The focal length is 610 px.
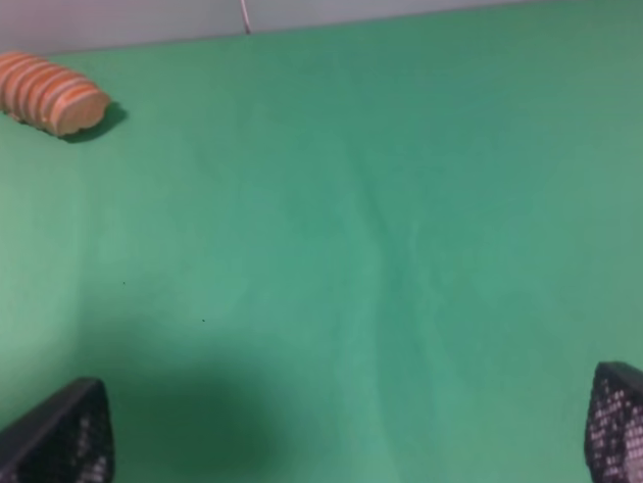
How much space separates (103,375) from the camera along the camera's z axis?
0.383 m

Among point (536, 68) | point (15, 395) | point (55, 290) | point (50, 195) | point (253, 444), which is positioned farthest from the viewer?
point (536, 68)

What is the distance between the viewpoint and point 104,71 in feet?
1.968

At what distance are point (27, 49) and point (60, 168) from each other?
7.12 inches

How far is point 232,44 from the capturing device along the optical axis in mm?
620

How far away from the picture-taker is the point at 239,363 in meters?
0.380

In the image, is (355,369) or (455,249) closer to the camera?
(355,369)

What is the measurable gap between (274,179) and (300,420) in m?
0.204

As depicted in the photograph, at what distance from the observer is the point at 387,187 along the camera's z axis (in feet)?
1.539

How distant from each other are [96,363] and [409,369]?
0.641 ft

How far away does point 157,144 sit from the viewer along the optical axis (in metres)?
0.525

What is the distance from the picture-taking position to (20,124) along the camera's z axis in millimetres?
557

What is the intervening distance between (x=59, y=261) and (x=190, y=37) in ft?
0.945

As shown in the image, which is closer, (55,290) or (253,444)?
(253,444)

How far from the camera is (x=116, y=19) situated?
603mm

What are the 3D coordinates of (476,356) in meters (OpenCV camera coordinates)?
(0.092, 0.069, 0.367)

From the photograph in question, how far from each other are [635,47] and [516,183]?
211mm

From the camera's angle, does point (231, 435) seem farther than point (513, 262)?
No

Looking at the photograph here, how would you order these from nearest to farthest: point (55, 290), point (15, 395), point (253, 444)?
point (253, 444)
point (15, 395)
point (55, 290)

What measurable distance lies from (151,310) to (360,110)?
0.249 m

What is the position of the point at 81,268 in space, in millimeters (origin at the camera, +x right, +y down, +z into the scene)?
(-172, 19, 442)

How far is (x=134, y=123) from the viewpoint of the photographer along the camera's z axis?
546 millimetres

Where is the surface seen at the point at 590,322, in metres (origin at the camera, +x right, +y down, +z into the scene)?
(0.163, 0.049, 0.376)
